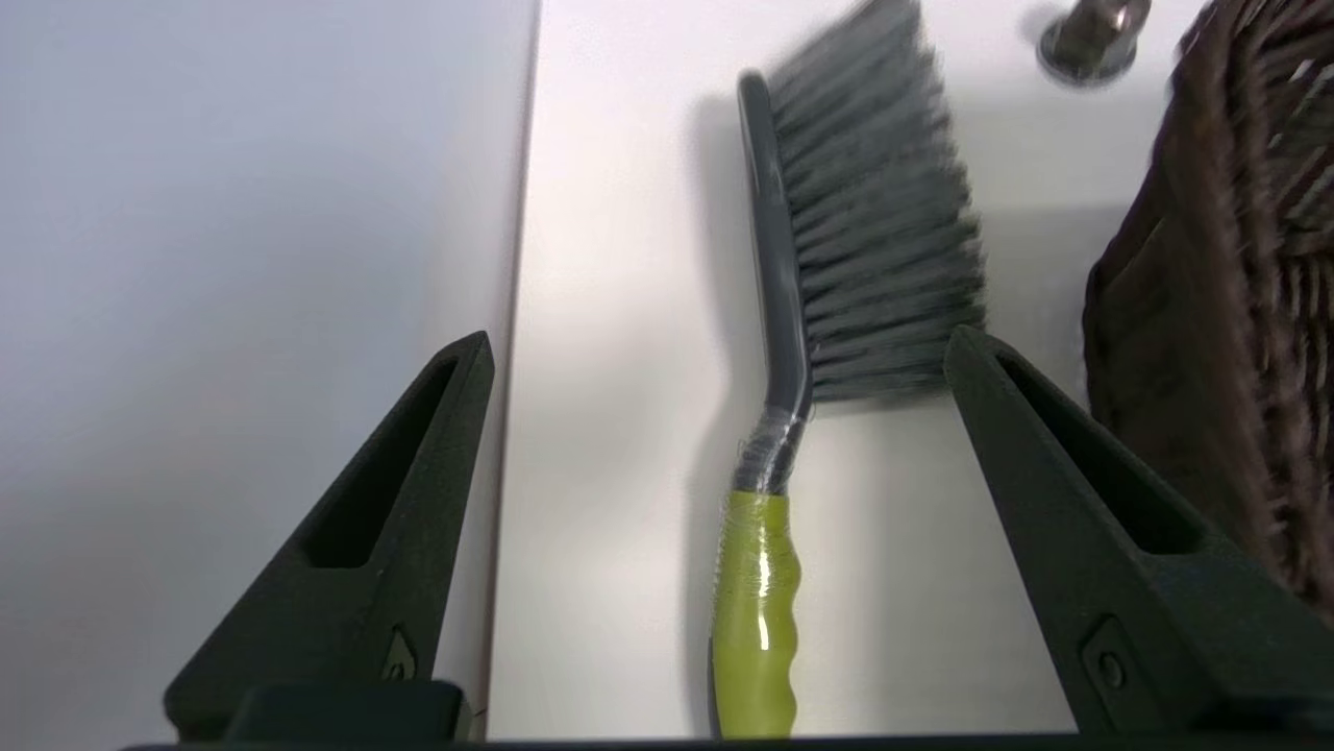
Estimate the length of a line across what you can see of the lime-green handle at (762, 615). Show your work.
True size ~ 2.6 cm
Edges: (714, 614), (793, 616)
Apparent size = sqrt((793 - 714)**2 + (616 - 614)**2) = 79 px
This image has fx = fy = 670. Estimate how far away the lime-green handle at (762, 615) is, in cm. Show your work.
Distance = focal length * true size / apparent size = 670 * 2.6 / 79 = 22.1 cm
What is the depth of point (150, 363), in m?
0.31
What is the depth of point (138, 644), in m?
0.28
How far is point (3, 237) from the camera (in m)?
0.35
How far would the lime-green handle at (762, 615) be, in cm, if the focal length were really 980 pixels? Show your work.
Distance = focal length * true size / apparent size = 980 * 2.6 / 79 = 32.3 cm
